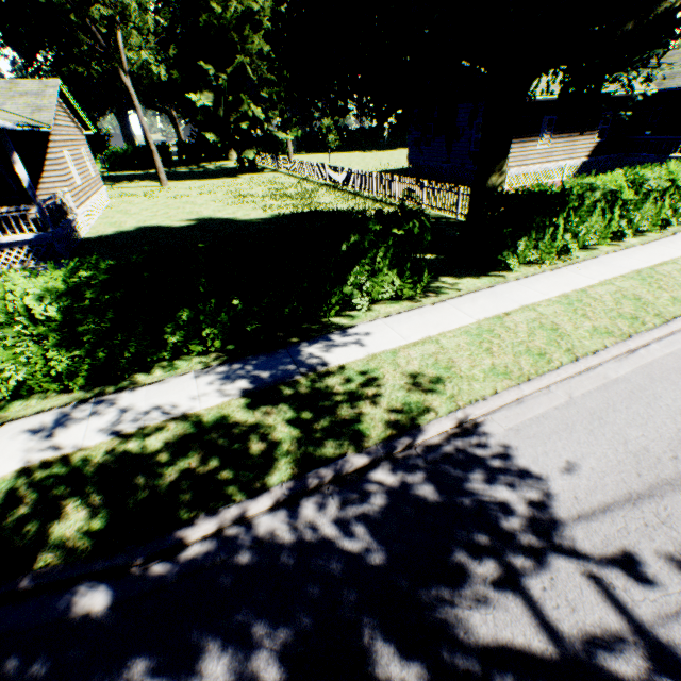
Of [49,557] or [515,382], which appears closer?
[49,557]

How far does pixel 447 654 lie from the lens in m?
2.91

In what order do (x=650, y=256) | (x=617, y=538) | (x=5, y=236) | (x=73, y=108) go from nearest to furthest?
(x=617, y=538) → (x=650, y=256) → (x=5, y=236) → (x=73, y=108)

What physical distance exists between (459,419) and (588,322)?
4.23 m

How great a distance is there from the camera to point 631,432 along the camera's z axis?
477 centimetres

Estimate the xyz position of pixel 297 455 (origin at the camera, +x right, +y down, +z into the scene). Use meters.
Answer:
(-0.59, 1.57, 4.64)

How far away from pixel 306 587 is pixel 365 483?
132 cm

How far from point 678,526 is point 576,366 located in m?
2.73

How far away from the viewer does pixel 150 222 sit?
1834 centimetres

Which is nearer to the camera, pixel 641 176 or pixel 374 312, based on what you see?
pixel 374 312

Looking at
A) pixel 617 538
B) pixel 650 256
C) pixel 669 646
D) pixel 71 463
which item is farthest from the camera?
pixel 650 256

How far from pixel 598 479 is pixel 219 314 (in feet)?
21.4

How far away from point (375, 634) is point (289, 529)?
1.32 m

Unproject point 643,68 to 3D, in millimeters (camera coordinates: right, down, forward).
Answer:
(8134, -7304, 9148)

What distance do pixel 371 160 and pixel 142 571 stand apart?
44.7m

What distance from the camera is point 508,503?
401 cm

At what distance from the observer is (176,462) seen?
15.3ft

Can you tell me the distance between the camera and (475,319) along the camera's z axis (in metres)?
7.45

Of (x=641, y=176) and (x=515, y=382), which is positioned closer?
(x=515, y=382)

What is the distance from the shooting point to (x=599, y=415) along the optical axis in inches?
200

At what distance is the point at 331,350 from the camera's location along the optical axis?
266 inches

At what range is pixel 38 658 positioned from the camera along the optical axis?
304cm

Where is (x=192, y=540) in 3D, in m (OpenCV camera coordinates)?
(-1.67, 2.25, 3.84)
